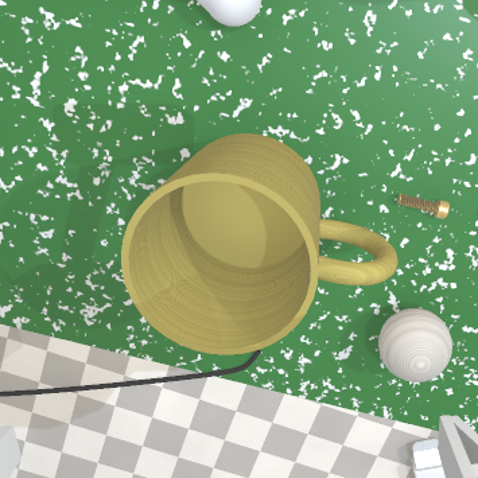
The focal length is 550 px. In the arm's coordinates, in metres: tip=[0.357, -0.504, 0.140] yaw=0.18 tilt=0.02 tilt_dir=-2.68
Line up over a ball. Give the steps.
Ball: pixel (415, 345)
Where the gripper would land: (282, 212)
Offset right in the picture ≈ 0.068 m
Offset up in the picture ≈ -0.062 m
Picture right, in the arm's axes = (cos(yaw), sin(yaw)) = (cos(0.18), sin(0.18)) = (0.984, 0.179)
Picture up, in the arm's axes = (-sin(yaw), cos(yaw)) = (-0.179, 0.984)
Move = offset right * picture right + offset up * picture up = 0.068 * (0.984, 0.179) + (-0.062) * (-0.179, 0.984) = (0.078, -0.049) m
New position = tip + move = (0.357, -0.504) + (0.078, -0.049) = (0.435, -0.553) m
Length of the move = sqrt(0.078^2 + (-0.049)^2) = 0.092 m
Lined up before the move (within 0.02 m)? 0.092 >= 0.02, so no
